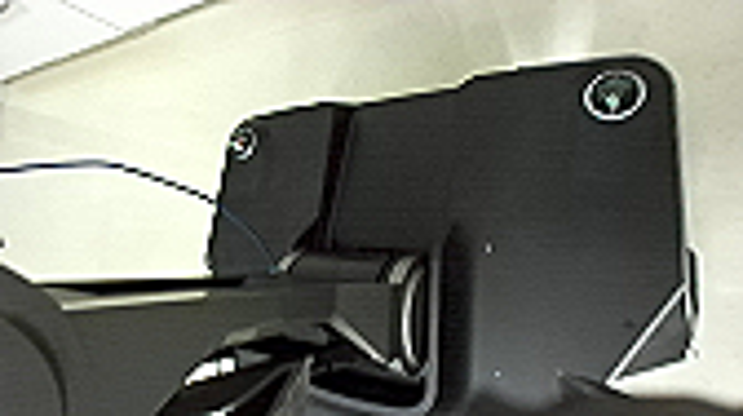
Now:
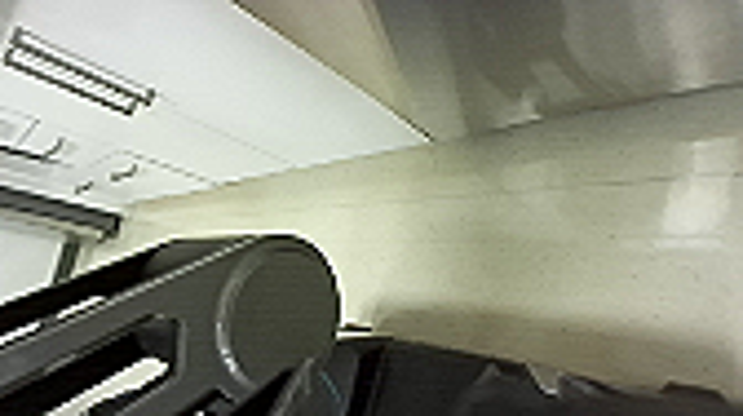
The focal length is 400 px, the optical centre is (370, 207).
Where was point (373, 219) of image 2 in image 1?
[314, 38]
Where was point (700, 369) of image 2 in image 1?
hidden
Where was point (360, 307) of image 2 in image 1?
hidden
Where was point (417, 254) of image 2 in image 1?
[365, 62]
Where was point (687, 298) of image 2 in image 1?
[614, 46]
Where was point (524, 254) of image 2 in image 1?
[472, 38]
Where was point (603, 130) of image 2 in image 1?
out of view
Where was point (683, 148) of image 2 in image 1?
out of view
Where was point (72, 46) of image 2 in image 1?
out of view
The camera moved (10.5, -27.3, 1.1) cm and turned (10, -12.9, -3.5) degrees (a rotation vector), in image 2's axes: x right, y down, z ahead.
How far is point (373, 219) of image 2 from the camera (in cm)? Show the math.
In image 1: (314, 38)
Lens distortion: small
Corrected for the turn = (314, 38) rotated by (-10, 12.9, 3.5) degrees = (413, 116)
Disparity in y = 116 - 219 = -103 px
Pixels from centre = 116 - 207 = -91 px
Depth = (focal length * move down - pixels from centre * move ahead) / disparity = (400 * (-27.3) - (-91) * 1.1) / (-103) = (-10920 - (-100.1)) / (-103) = -10819.9 / (-103) = 105.0 cm
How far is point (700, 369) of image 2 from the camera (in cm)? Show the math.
In image 1: hidden, so can't triangulate
Depth by eye ≈ 56.9 cm
